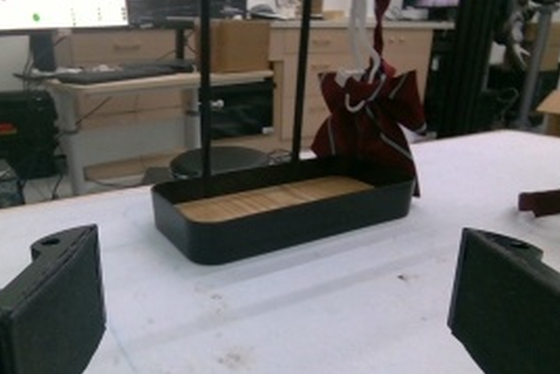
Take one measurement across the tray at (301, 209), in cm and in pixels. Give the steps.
True size ≈ 20.2 cm
Edges: (158, 228), (414, 188)
Apparent size = sqrt((414 - 158)^2 + (228 - 188)^2) = 259 px
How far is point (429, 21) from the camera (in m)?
3.263
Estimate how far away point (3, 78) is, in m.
2.631
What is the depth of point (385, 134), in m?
0.383
